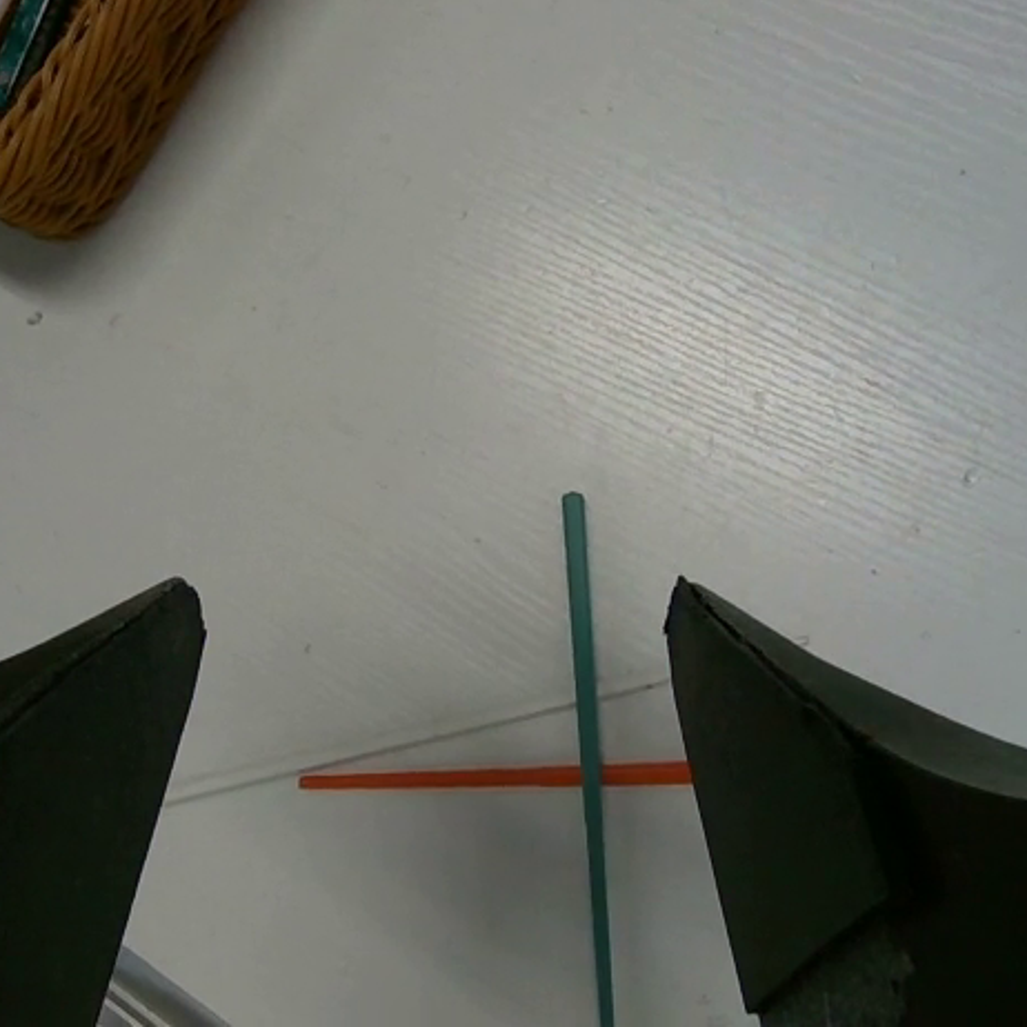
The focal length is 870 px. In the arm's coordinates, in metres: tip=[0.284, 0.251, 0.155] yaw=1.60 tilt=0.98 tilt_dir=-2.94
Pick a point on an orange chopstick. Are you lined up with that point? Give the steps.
Orange chopstick: at (663, 772)
Going straight down, the gripper lands at: (556, 588)
Error right in the picture: about 0.034 m
Error up in the picture: about -0.057 m
Picture right, in the arm's axes = (cos(yaw), sin(yaw)) = (cos(1.60), sin(1.60)) = (-0.029, 1.000)
Picture up, in the arm's axes = (-sin(yaw), cos(yaw)) = (-1.000, -0.029)
Move = error right * picture right + error up * picture up = 0.034 * (-0.029, 1.000) + (-0.057) * (-1.000, -0.029) = (0.056, 0.036) m
New position = tip + move = (0.284, 0.251) + (0.056, 0.036) = (0.340, 0.287) m
Length of the move = sqrt(0.056^2 + 0.036^2) = 0.067 m
Lined up (within 0.02 m)? 0.067 >= 0.02, so no
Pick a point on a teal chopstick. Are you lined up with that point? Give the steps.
Teal chopstick: at (574, 510)
Going straight down, the gripper lands at: (556, 588)
Error right in the picture: about 0.006 m
Error up in the picture: about 0.026 m
Picture right, in the arm's axes = (cos(yaw), sin(yaw)) = (cos(1.60), sin(1.60)) = (-0.029, 1.000)
Picture up, in the arm's axes = (-sin(yaw), cos(yaw)) = (-1.000, -0.029)
Move = error right * picture right + error up * picture up = 0.006 * (-0.029, 1.000) + 0.026 * (-1.000, -0.029) = (-0.026, 0.005) m
New position = tip + move = (0.284, 0.251) + (-0.026, 0.005) = (0.258, 0.256) m
Length of the move = sqrt((-0.026)^2 + 0.005^2) = 0.026 m
Lined up (within 0.02 m)? 0.026 >= 0.02, so no
